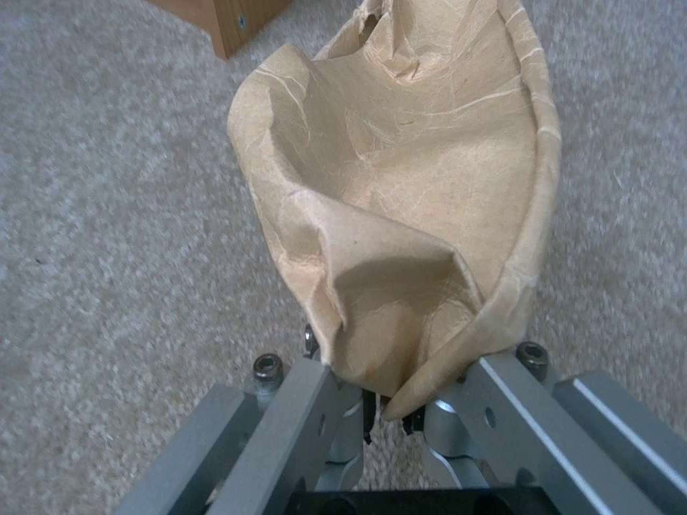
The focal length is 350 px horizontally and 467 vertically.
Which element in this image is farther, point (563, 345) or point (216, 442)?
point (563, 345)

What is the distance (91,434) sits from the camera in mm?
141

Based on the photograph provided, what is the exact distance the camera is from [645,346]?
15.3 cm

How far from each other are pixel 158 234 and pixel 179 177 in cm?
3.0

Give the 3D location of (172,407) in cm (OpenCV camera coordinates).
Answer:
(-7.2, 4.8, 14.5)

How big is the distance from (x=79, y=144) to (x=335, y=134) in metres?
0.18

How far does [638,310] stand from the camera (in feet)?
0.53

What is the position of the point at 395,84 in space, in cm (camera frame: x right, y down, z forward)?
(2.2, -5.5, 14.7)

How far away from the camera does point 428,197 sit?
4.38 inches

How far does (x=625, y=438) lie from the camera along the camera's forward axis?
64mm

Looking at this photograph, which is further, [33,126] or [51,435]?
[33,126]

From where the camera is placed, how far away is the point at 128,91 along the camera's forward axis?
0.23 m

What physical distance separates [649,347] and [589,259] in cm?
3.7

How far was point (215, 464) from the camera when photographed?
68 millimetres

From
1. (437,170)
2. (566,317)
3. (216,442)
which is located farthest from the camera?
(566,317)

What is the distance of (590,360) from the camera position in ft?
0.49

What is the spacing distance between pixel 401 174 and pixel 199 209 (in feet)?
0.40

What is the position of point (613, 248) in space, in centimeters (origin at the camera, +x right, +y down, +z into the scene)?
(13.6, -0.3, 17.4)

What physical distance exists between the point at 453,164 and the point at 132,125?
7.97 inches

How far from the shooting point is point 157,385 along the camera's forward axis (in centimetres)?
14.9

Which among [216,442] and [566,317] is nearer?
[216,442]

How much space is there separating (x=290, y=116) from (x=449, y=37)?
3.21 inches

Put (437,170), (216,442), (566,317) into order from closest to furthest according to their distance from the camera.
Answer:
(216,442) < (437,170) < (566,317)
